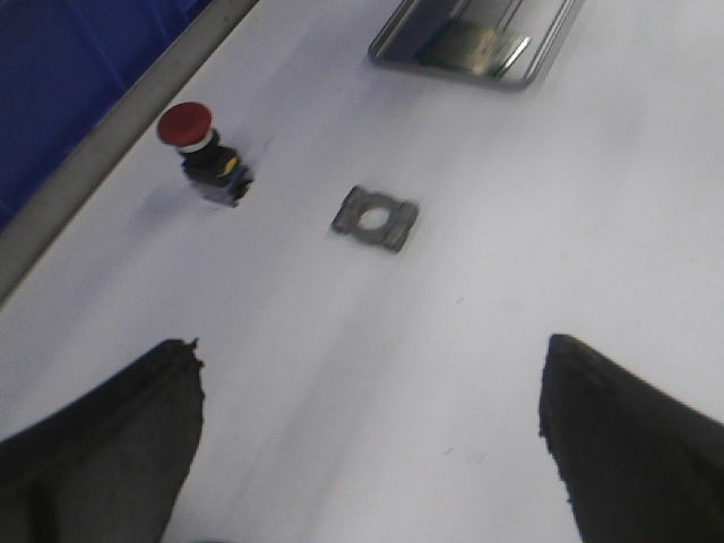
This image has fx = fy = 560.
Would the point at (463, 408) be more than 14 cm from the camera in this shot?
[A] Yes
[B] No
A
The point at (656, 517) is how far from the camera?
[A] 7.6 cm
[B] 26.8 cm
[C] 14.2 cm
A
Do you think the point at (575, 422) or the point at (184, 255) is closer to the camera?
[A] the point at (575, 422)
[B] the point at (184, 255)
A
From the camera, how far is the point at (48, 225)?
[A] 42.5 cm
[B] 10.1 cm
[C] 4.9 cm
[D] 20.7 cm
A
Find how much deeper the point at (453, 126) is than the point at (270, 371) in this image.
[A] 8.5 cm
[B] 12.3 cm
A
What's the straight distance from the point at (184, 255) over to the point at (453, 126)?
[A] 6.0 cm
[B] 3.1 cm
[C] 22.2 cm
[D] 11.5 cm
C
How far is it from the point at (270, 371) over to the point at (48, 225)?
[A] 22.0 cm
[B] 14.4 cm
A
